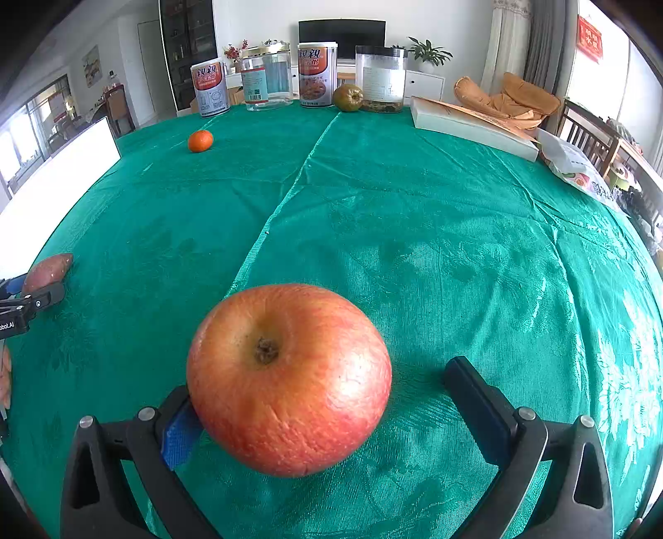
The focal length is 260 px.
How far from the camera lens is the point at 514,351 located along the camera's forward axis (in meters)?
0.11

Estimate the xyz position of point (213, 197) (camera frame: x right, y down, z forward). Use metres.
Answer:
(-0.105, -0.076, 0.193)

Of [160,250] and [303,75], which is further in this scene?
[303,75]

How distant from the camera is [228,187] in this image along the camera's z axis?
20.1 centimetres

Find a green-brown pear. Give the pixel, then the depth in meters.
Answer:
[348,98], 0.305 meters

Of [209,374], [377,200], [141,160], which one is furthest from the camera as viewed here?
[141,160]

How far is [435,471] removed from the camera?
82 millimetres

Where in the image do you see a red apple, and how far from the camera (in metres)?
(288,379), 0.062 metres

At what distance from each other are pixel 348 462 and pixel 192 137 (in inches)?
14.08

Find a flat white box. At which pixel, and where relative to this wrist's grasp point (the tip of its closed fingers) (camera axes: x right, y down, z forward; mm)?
(473,127), offset (193, -260, 141)

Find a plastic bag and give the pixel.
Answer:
[576, 170]

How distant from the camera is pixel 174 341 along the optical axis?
0.12 meters

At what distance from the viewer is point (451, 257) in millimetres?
151

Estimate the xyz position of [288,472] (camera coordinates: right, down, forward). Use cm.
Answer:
(-1.4, 5.3, 5.8)

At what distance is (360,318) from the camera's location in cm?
8.0

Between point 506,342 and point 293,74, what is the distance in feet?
1.58

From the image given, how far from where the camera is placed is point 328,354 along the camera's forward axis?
0.217ft

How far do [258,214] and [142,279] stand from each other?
0.10 meters

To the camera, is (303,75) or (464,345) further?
(303,75)

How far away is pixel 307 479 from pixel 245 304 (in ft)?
0.25

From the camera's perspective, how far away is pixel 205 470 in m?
0.08
